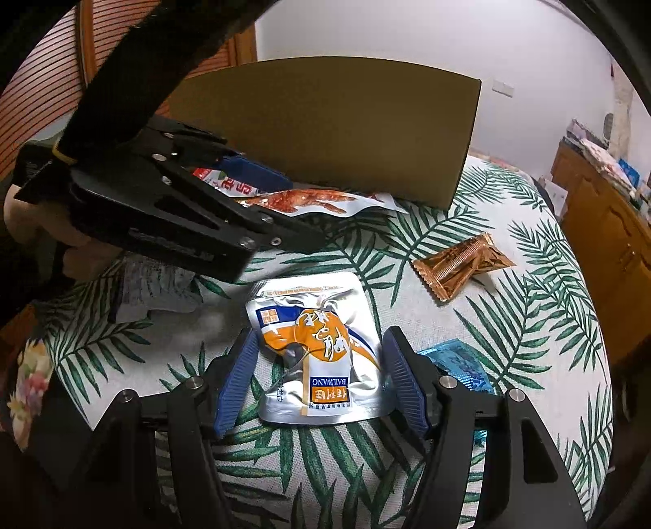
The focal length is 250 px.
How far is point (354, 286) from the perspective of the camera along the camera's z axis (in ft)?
0.466

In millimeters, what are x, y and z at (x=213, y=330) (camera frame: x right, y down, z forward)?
(-59, 34, 128)

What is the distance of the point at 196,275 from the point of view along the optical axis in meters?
0.157

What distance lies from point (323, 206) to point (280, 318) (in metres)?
0.082

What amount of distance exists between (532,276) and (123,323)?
0.306m

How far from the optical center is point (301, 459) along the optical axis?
0.278ft

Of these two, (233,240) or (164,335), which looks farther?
(164,335)

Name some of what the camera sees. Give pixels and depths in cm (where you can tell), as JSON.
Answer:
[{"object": "gold packet", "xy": [464, 261], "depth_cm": 13.8}, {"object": "chicken-feet packet", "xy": [309, 202], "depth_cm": 16.8}, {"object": "red-printed packet", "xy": [219, 181]}, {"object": "blue packet", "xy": [459, 362], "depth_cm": 9.1}, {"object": "crumpled silver packet", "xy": [154, 293], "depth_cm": 13.2}, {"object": "tablecloth", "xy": [529, 326], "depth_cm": 12.0}]

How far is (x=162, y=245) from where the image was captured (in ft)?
0.253

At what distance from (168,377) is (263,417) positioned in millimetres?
57

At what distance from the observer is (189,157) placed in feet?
0.436

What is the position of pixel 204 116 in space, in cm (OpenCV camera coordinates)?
(-11.6, -15.6, 20.1)

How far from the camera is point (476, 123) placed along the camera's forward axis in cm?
136.4

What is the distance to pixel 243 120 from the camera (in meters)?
0.196

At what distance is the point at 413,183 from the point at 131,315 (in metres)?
0.239

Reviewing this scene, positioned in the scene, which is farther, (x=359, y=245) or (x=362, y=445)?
(x=359, y=245)

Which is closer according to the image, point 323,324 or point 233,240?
point 233,240

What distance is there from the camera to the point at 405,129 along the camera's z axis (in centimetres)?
16.2
